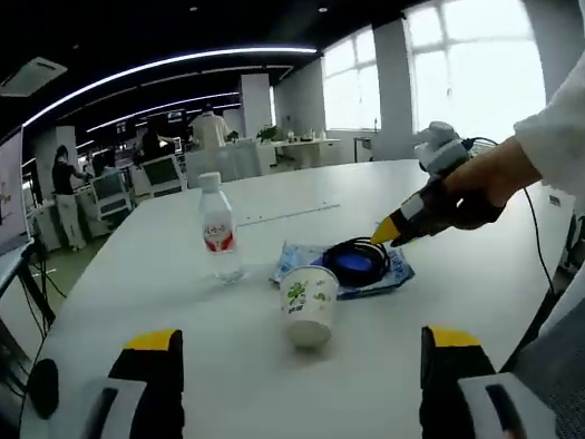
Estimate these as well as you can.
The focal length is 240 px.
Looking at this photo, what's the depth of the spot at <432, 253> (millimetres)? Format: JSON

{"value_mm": 385}

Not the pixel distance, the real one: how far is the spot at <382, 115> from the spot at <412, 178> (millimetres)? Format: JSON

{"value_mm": 2588}

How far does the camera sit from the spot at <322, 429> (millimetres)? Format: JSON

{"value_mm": 143}

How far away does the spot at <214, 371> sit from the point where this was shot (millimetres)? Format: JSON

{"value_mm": 210}

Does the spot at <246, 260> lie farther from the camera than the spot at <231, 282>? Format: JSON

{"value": true}

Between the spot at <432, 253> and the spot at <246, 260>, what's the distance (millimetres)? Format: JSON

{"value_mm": 355}

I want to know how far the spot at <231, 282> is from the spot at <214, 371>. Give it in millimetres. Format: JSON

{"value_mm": 170}

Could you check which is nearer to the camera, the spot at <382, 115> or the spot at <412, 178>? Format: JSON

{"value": "spot at <412, 178>"}

